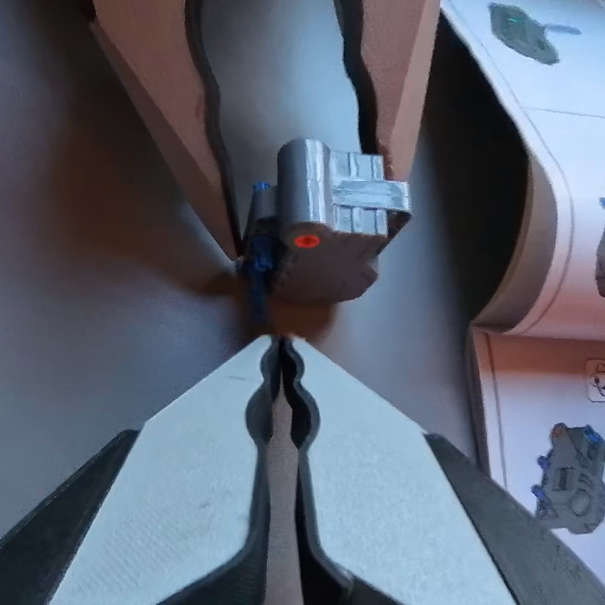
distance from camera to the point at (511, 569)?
I'd say 6.6 centimeters.
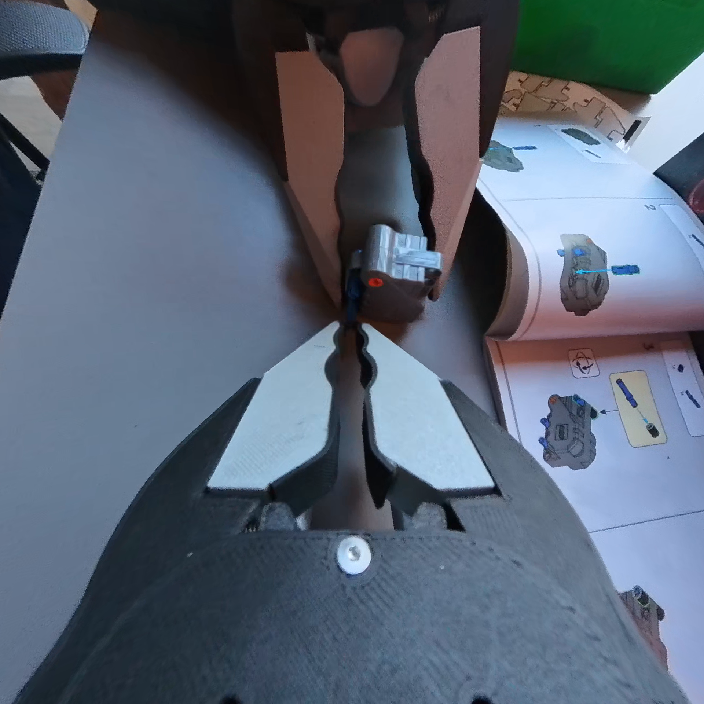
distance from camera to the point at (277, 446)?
I'd say 7.3 centimeters.
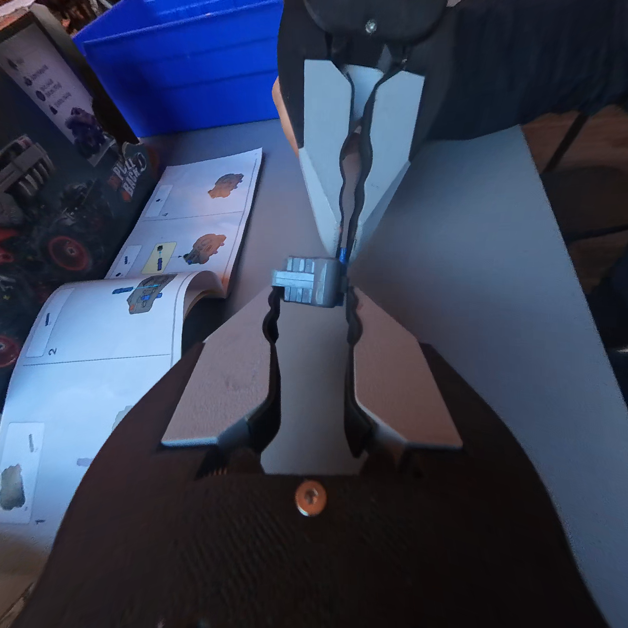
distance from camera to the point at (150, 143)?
I'd say 36.6 centimeters.
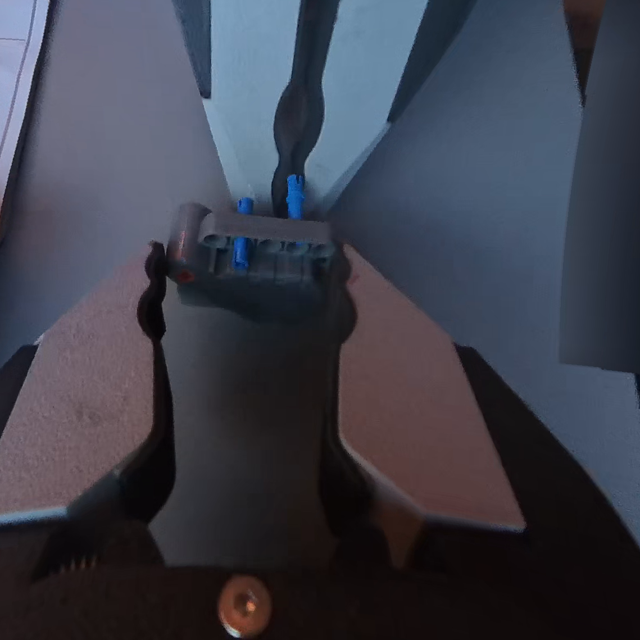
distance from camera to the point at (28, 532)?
I'd say 5.7 centimeters.
